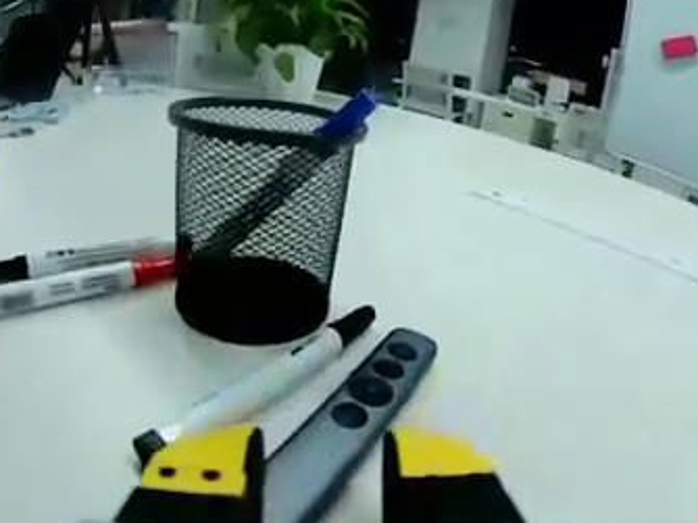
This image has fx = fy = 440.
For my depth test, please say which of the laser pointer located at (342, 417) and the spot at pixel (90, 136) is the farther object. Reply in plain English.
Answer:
Of the laser pointer located at (342, 417) and the spot at pixel (90, 136), the more distant from the viewpoint is the spot at pixel (90, 136).
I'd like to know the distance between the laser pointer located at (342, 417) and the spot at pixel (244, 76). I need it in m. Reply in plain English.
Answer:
From the laser pointer located at (342, 417) to the spot at pixel (244, 76) it is 0.953 m.
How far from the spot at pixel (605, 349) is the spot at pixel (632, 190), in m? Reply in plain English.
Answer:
The distance from the spot at pixel (632, 190) to the spot at pixel (605, 349) is 0.686 m.
